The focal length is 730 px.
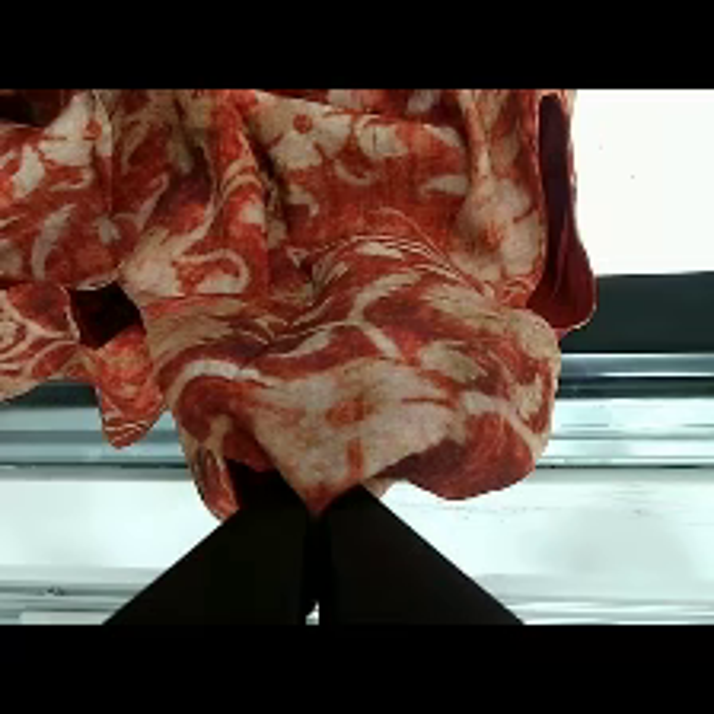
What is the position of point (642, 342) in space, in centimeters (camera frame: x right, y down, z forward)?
(16.7, -2.6, 36.7)

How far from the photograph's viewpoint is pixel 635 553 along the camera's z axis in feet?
1.33

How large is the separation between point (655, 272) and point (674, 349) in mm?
42

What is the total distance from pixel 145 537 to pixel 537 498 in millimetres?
235

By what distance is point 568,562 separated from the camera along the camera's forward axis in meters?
0.41

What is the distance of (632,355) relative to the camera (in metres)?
0.37

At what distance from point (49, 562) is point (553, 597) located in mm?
312

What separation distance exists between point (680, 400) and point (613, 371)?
1.47 inches

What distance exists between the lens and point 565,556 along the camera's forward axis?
413 mm

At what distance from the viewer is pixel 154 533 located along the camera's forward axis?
452 millimetres

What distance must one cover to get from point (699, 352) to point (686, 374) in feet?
0.04

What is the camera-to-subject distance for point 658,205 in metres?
0.34

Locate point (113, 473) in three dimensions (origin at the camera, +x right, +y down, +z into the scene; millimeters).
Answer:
(-119, 48, 442)

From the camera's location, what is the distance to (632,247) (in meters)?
0.35

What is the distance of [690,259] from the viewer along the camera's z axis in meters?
0.35

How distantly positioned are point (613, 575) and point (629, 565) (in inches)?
0.40

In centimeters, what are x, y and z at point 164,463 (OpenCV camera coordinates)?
(-8.6, 4.1, 43.3)

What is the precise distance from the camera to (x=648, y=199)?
13.40 inches
